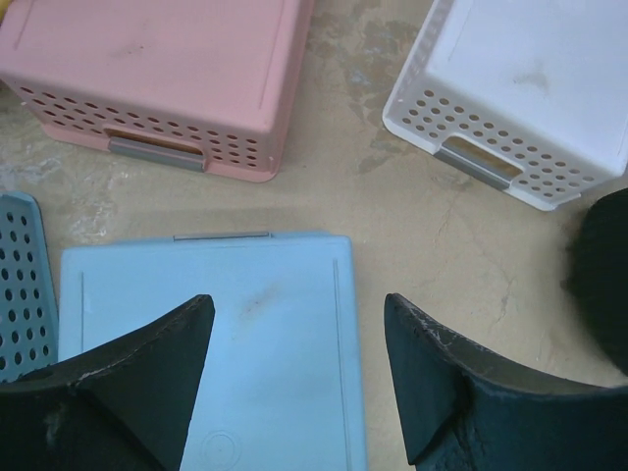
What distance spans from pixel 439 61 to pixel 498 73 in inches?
2.05

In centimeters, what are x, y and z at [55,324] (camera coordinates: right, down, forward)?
(-21.2, 6.9, 30.3)

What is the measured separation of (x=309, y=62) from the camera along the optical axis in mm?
375

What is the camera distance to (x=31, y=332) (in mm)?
278

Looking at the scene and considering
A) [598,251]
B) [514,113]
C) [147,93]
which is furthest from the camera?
[598,251]

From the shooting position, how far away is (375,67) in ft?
1.267

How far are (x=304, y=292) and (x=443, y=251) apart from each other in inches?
6.78

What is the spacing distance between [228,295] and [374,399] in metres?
0.177

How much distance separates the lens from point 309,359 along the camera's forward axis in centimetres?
25.4

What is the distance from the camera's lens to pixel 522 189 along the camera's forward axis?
1.265 feet

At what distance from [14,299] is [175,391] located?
23.6 cm

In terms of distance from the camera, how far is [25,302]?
276 millimetres

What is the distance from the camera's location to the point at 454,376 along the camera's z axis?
77 mm

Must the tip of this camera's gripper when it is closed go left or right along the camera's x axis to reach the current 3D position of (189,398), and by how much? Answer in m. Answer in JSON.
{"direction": "left", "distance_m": 0.033}

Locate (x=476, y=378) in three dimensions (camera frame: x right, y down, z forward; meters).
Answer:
(0.030, 0.026, 0.071)

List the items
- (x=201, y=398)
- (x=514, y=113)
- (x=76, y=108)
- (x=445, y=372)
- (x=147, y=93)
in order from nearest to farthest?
(x=445, y=372) < (x=201, y=398) < (x=147, y=93) < (x=76, y=108) < (x=514, y=113)

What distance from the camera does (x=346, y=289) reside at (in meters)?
0.266

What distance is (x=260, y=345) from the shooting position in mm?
250

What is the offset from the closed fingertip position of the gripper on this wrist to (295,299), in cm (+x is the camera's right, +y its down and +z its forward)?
(-0.7, 1.6, 10.9)

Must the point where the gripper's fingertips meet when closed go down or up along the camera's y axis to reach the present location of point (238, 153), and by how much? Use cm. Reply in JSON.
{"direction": "up", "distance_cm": 9.5}

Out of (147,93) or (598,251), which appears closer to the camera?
(147,93)

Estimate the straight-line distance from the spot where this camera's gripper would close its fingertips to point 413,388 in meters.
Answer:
0.057

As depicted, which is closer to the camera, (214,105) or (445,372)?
(445,372)

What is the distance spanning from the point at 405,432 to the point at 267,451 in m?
0.159

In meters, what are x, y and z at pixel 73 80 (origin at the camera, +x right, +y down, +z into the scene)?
(-0.167, -0.107, 0.256)

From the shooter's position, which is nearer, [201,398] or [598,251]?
[201,398]
